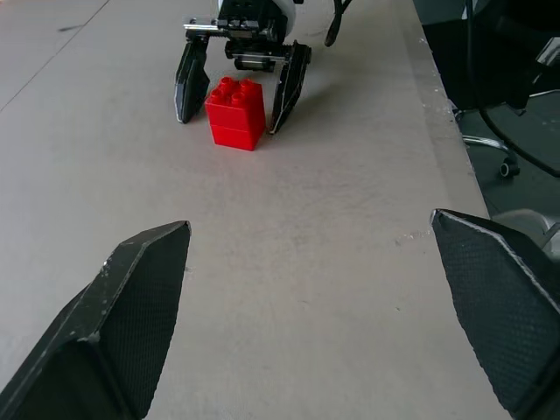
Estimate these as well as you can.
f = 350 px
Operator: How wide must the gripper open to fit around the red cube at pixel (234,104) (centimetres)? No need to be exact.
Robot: Probably around 4 cm.
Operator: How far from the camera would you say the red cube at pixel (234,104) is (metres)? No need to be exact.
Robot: Roughly 0.24 m.
